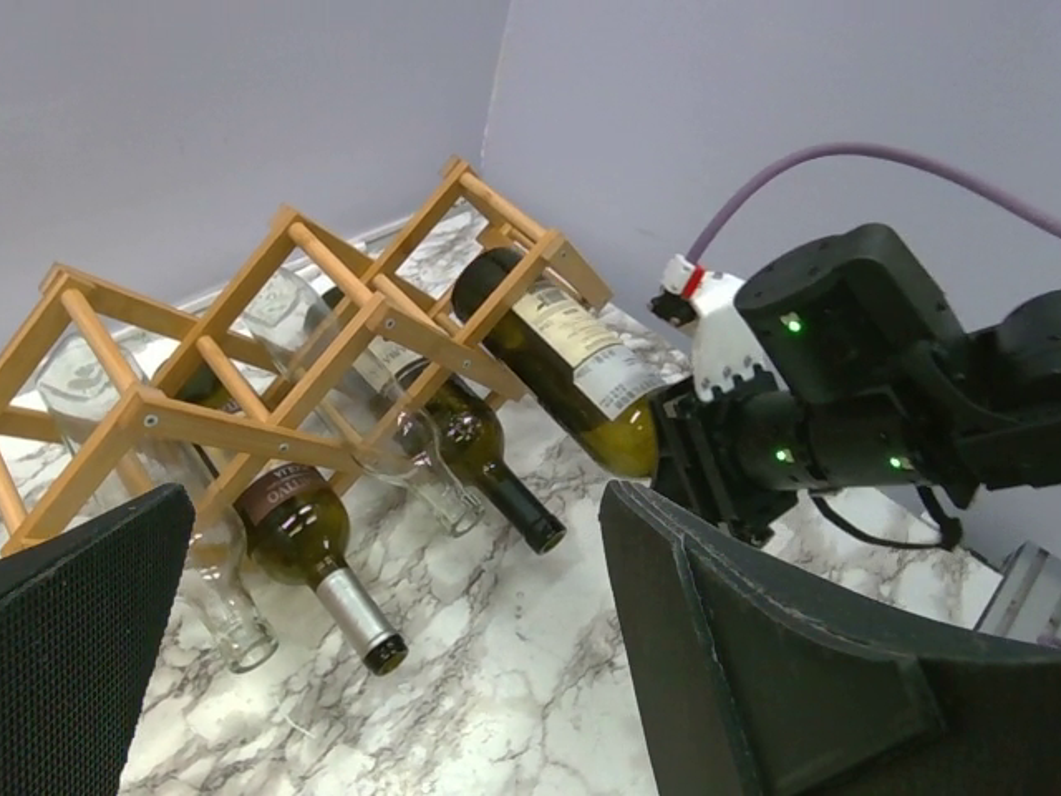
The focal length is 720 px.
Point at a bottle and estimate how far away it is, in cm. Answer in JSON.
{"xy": [591, 382], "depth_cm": 49.5}
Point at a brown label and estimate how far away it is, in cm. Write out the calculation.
Location: (292, 480)
Opposite edges: (240, 508), (315, 471)
Apparent size = √((315 - 240)² + (508 - 471)²) = 84 px
True size ≈ 5.6 cm
Depth = focal length × true size / apparent size = 720 × 5.6 / 84 = 48.0 cm
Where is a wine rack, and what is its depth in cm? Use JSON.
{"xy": [385, 310], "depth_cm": 43.2}
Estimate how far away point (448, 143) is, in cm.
91.3
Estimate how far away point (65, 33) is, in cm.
53.3
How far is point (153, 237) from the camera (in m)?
0.697
